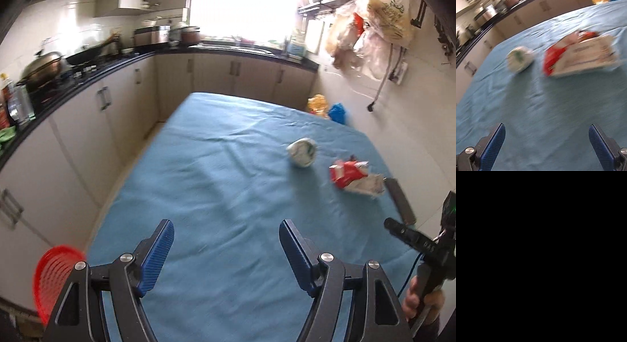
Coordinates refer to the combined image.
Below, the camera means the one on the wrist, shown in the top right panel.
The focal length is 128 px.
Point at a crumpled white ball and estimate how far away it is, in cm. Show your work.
Location: (520, 58)
Opposite edges: (507, 67), (532, 50)
Size in the image = √((532 − 507)² + (67 − 50)²) = 30 px
Real size ≈ 7.3 cm
Distance = focal length × real size / size in the image = 128 × 7.3 / 30 = 31.1 cm
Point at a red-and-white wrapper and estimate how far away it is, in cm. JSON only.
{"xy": [580, 56], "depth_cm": 20.0}
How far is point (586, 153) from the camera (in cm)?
13.1
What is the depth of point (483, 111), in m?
0.29
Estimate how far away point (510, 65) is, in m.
0.30
